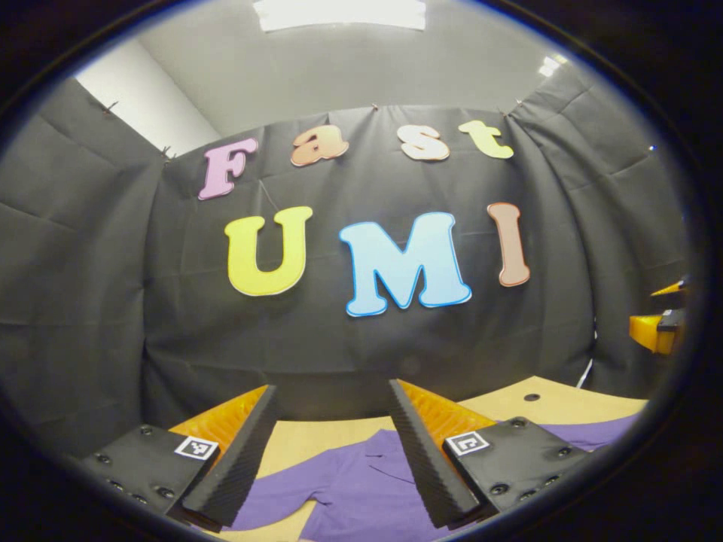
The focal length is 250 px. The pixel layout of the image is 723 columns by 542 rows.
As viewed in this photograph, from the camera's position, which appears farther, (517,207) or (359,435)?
(517,207)

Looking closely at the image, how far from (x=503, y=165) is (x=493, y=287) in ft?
2.106

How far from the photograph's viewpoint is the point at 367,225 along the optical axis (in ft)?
2.720

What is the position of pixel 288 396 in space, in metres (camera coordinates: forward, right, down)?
(0.676, -0.231, 0.477)

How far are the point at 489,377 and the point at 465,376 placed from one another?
0.109 m

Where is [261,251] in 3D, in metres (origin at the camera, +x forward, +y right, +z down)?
(0.856, -0.377, -0.088)

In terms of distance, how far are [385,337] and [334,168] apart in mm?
797

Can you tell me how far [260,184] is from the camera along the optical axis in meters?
0.969

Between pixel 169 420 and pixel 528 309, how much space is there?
5.451 feet

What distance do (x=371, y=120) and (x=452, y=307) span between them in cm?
106.8

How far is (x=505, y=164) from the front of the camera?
86.6 centimetres

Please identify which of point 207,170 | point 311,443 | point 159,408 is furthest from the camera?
point 207,170

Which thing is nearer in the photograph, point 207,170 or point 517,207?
point 517,207

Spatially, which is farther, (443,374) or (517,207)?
(517,207)

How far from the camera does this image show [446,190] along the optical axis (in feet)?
2.778

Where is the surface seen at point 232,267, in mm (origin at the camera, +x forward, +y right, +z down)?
(838, -498, -17)

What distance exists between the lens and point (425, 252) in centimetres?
76.7

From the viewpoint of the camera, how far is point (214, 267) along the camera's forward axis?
853 mm

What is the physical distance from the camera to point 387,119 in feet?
3.335

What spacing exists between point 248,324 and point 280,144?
40.15 inches

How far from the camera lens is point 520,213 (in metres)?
0.808

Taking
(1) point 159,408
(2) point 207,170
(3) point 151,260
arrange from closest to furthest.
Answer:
1. (1) point 159,408
2. (3) point 151,260
3. (2) point 207,170

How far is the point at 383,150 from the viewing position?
947 millimetres
